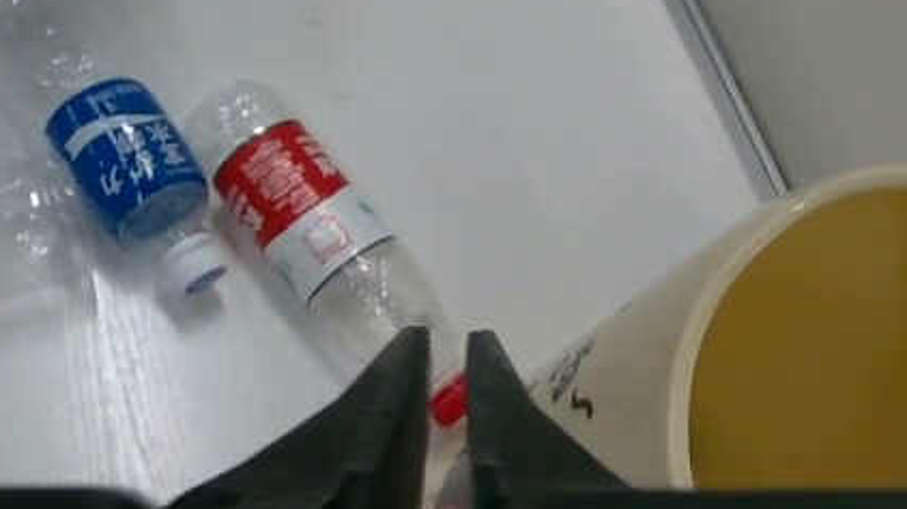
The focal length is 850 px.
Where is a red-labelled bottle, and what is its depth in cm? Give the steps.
Location: (310, 220)
Edge pixels: (296, 291), (382, 219)
Apparent span = √((382 − 296)² + (291 − 219)²) = 112 px
Real span ≈ 6.1 cm
Depth = focal length × real span ÷ apparent span = 850 × 6.1 ÷ 112 = 46.3 cm
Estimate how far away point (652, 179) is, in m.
0.64
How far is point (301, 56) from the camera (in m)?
0.57
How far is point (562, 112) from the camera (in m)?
0.64
